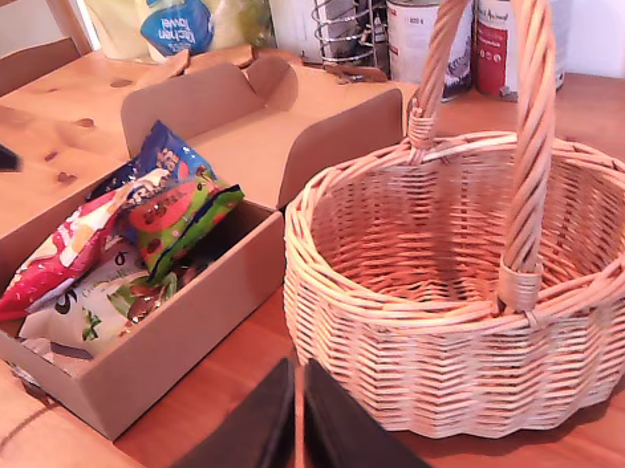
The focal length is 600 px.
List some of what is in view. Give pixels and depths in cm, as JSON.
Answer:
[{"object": "woven basket", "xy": [479, 314], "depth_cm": 29.4}]

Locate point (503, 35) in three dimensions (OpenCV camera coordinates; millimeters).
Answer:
(206, -215, 669)

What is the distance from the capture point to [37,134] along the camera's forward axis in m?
0.837

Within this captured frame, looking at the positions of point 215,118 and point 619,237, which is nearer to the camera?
point 619,237

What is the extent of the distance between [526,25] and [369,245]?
0.222 m

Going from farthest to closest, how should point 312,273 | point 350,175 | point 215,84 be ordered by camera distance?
point 215,84
point 350,175
point 312,273

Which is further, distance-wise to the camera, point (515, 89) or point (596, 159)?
point (515, 89)

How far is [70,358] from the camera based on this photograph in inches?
16.83

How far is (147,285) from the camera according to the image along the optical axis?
1.512ft

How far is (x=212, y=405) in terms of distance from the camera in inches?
16.31

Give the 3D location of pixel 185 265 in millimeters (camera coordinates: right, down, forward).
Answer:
(-104, 26, 486)

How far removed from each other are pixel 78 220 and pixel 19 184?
325 millimetres

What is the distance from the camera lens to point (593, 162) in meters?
0.389

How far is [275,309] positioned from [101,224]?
0.150m

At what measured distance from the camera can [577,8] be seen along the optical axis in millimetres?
703

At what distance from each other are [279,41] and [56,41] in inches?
17.51

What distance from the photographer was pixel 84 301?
1.449 feet

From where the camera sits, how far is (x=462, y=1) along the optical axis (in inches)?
13.57
